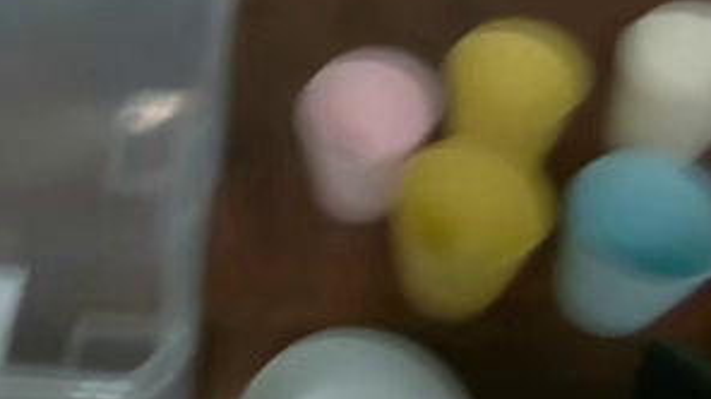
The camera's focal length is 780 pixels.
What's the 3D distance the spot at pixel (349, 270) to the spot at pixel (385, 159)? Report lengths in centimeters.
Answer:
8.4
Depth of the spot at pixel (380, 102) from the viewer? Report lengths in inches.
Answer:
18.3
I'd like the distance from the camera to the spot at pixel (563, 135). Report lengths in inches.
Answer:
21.2
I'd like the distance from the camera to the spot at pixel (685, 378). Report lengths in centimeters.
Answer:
9.1
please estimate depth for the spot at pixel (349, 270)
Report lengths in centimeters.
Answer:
48.5
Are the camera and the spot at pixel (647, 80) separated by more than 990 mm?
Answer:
Nope.
